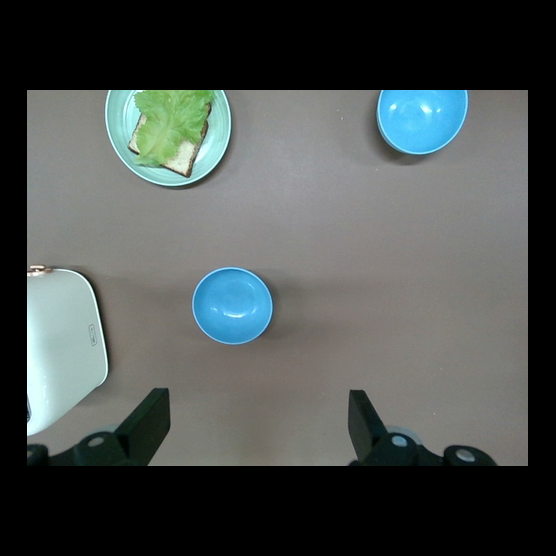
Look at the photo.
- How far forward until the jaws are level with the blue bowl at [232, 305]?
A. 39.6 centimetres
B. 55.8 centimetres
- A. 39.6 centimetres
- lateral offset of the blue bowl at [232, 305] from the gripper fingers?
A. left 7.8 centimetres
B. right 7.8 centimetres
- A. left 7.8 centimetres
